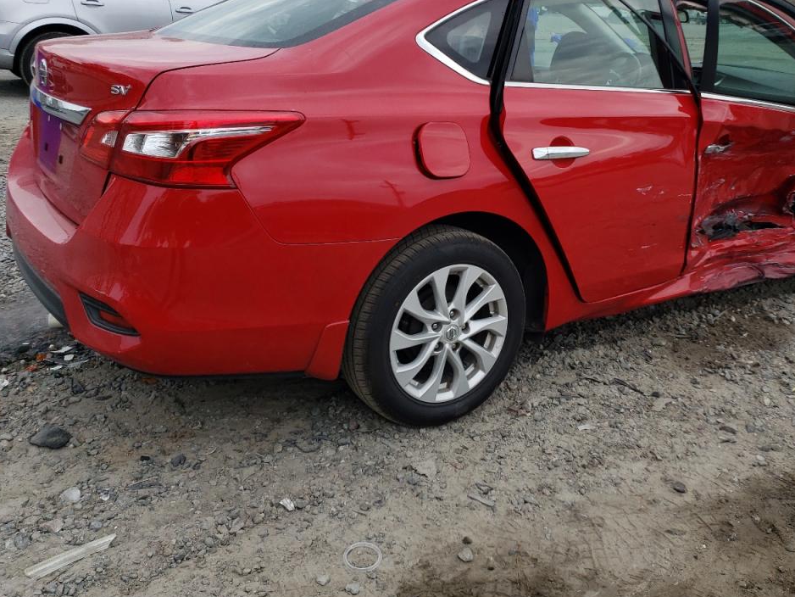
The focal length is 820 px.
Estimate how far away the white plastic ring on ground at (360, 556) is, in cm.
231.4
